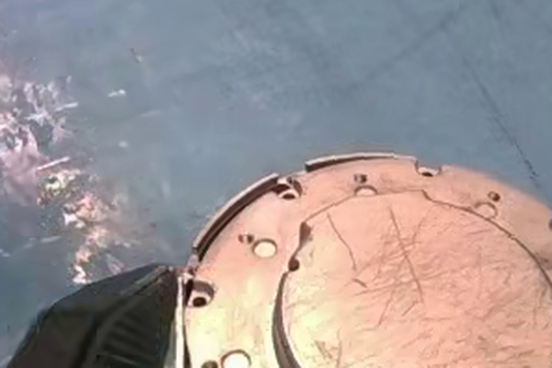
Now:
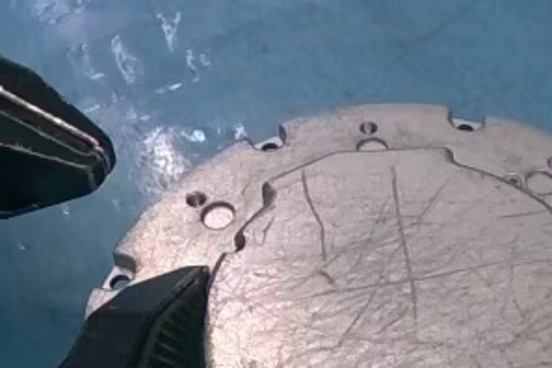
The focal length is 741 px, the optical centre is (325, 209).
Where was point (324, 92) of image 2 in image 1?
[278, 125]
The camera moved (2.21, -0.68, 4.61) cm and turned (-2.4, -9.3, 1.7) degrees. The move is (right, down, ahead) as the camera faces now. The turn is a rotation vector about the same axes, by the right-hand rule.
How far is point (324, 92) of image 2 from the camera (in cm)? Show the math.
Same point in image 1: (278, 125)
Lens distortion: small
With the camera's turn undone = (278, 125) rotated by (2.4, 9.3, -1.7) degrees = (396, 93)
Parallax in x = 396 - 324 = 72 px
Pixels from centre = 396 - 325 = 71 px
Depth = (focal length * move right - pixels from centre * move ahead) / parallax = (741 * 2.21 - 71 * 4.61) / 72 = (1637.61 - 327.31) / 72 = 1310.3 / 72 = 18.2 cm
